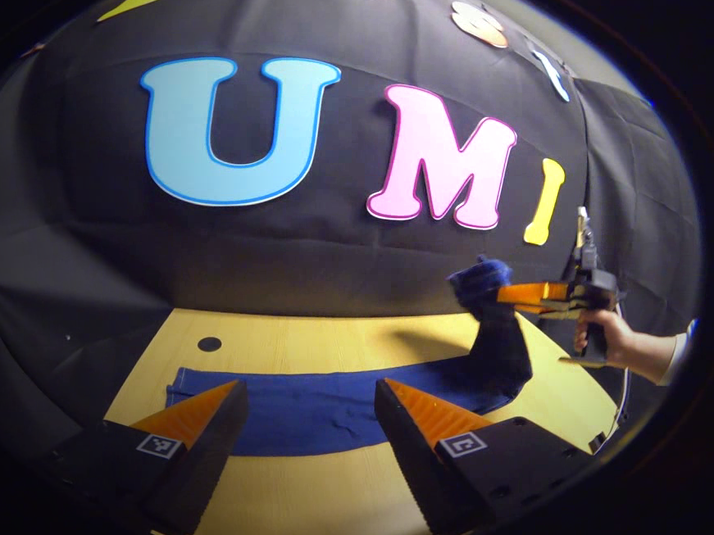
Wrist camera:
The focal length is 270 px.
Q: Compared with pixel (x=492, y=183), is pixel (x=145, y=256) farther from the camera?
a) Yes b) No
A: b
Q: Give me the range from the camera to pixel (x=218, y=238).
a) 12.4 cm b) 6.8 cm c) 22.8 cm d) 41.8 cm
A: d
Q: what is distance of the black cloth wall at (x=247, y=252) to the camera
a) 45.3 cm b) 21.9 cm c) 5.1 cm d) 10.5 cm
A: a
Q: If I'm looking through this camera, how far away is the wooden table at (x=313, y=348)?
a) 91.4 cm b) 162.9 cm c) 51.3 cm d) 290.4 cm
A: c
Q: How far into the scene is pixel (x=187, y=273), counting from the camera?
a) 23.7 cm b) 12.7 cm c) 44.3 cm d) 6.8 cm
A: c
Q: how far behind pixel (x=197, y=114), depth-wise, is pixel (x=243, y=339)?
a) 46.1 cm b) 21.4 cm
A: b
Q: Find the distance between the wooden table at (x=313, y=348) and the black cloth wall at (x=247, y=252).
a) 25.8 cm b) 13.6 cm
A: a
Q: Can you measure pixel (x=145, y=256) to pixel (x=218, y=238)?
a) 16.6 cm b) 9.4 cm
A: a
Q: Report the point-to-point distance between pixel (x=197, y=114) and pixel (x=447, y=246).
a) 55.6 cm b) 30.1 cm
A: a
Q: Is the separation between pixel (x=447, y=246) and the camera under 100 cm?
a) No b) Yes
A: b
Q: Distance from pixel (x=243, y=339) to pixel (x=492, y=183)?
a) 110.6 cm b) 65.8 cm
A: b
